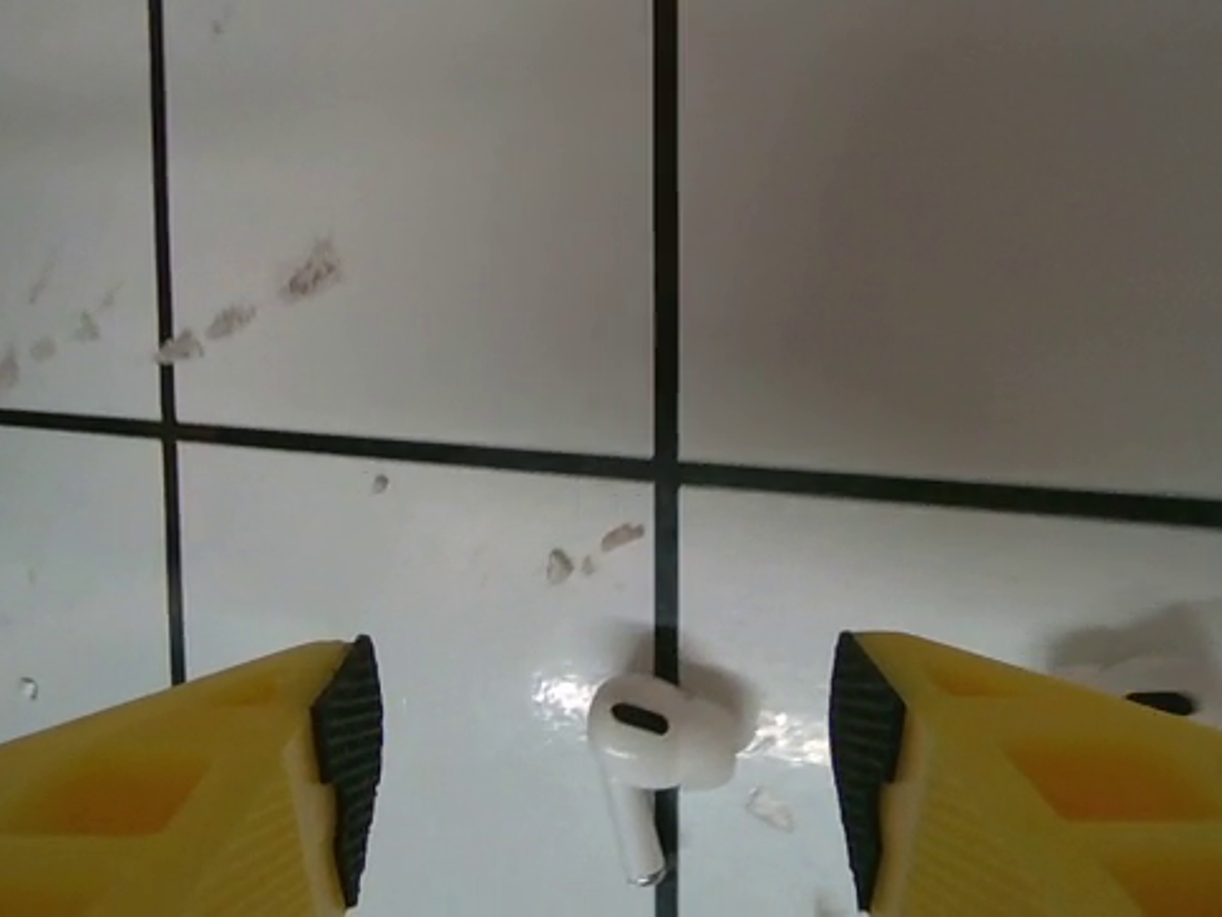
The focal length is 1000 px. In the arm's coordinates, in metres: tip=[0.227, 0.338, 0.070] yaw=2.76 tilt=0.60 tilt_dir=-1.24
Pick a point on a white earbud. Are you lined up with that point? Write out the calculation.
White earbud: at (658, 739)
Spot straight below the gripper: (761, 548)
Error right in the picture: about -0.012 m
Error up in the picture: about -0.026 m
Picture right, in the arm's axes = (cos(yaw), sin(yaw)) = (cos(2.76), sin(2.76)) = (-0.928, 0.372)
Picture up, in the arm's axes = (-sin(yaw), cos(yaw)) = (-0.372, -0.928)
Move = error right * picture right + error up * picture up = -0.012 * (-0.928, 0.372) + (-0.026) * (-0.372, -0.928) = (0.021, 0.020) m
Target = tip + move = (0.227, 0.338) + (0.021, 0.020) = (0.248, 0.358) m
Distance to move = sqrt(0.021^2 + 0.020^2) = 0.029 m
Lined up (within 0.02 m)? 0.029 >= 0.02, so no
